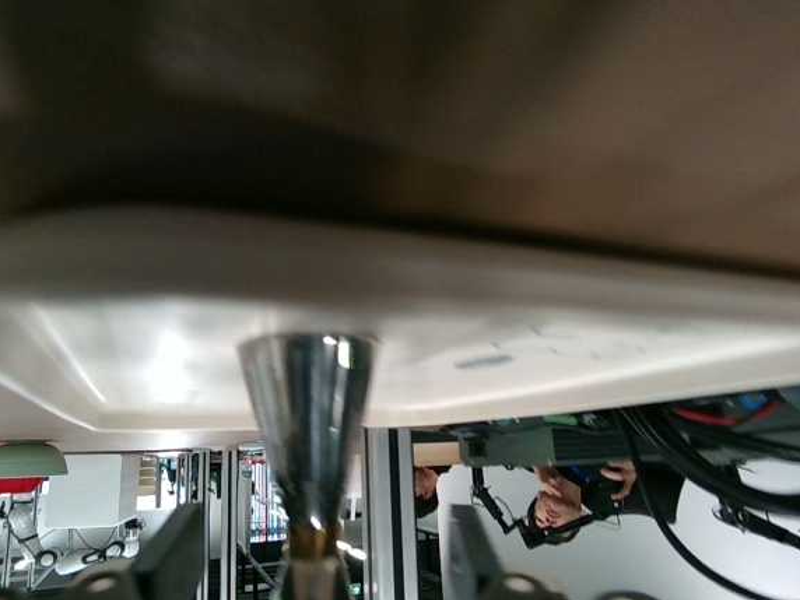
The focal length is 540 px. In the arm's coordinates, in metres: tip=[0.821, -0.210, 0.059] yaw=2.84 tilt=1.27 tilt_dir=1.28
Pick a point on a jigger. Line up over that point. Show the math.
Jigger: at (306, 406)
Spot straight below the gripper: (317, 361)
Offset right in the picture: about -0.001 m
Offset up in the picture: about 0.036 m (as if seen from straight overhead; perspective puts the point's pixel below the landing spot)
Picture right, in the arm's axes = (cos(yaw), sin(yaw)) = (cos(2.84), sin(2.84)) = (-0.955, 0.297)
Picture up, in the arm's axes = (-sin(yaw), cos(yaw)) = (-0.297, -0.955)
Move = offset right * picture right + offset up * picture up = -0.001 * (-0.955, 0.297) + 0.036 * (-0.297, -0.955) = (-0.010, -0.035) m
New position = tip + move = (0.821, -0.210) + (-0.010, -0.035) = (0.811, -0.245) m
Length of the move = sqrt((-0.010)^2 + (-0.035)^2) = 0.036 m
Lined up to begin with (within 0.02 m)? 0.036 >= 0.02, so no
